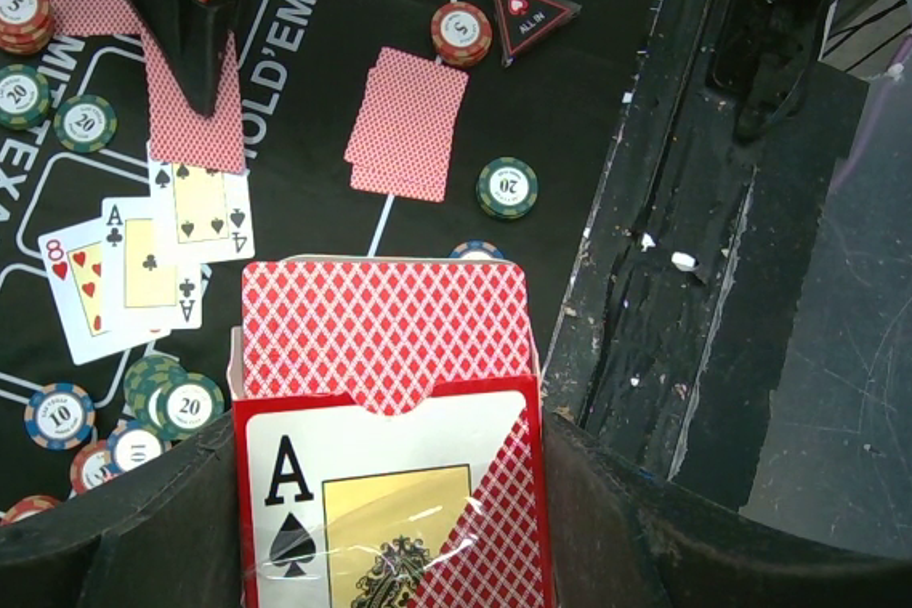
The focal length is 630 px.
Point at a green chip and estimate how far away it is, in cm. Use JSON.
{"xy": [15, 92], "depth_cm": 39.7}
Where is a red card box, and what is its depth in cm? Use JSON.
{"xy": [375, 334], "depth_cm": 13.1}
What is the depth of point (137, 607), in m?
0.076
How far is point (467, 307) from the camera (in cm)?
13.7
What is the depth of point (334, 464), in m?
0.124
